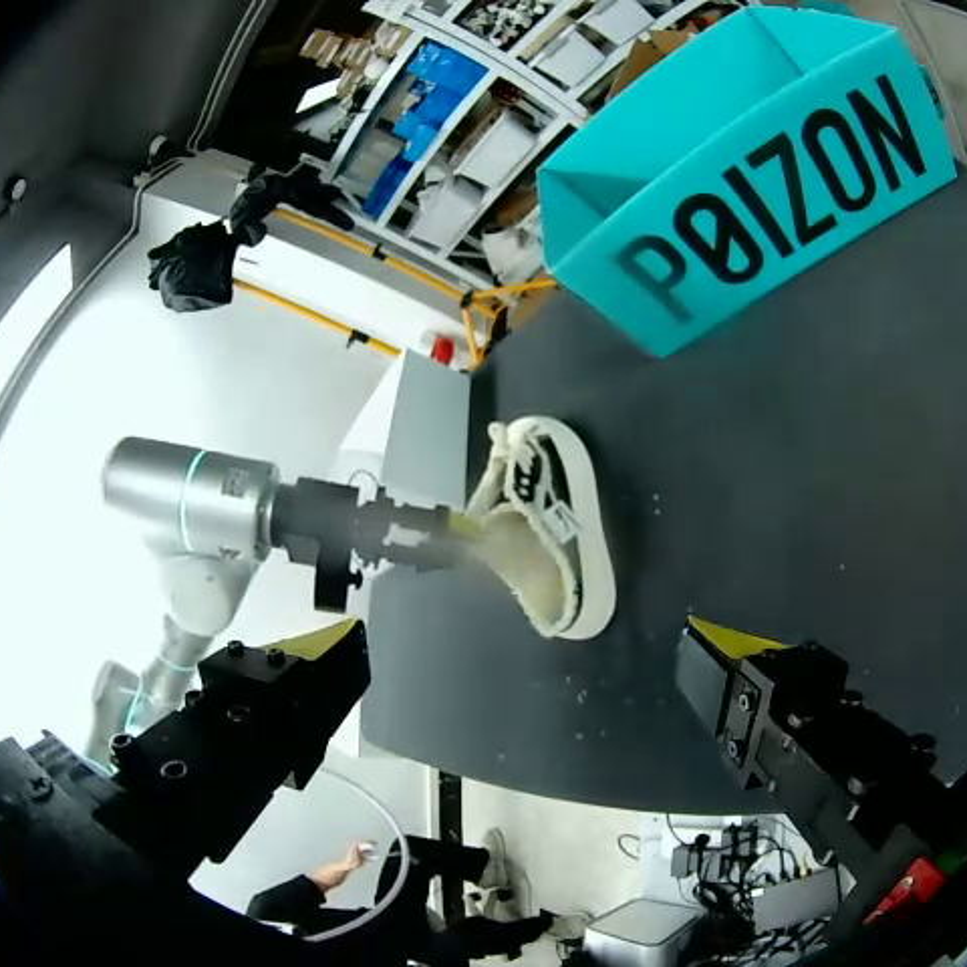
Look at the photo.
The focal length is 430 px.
As the crow flies, the shoe located at (534, 504) to the box located at (494, 150) is 204.4 cm.
To fit around the shoe located at (534, 504), the fingers should spread 12.4 cm.
Looking through the camera, the shoe located at (534, 504) is about 38.4 cm away.
In this image, the depth of the teal shoebox located at (655, 226) is roughly 27.7 cm.
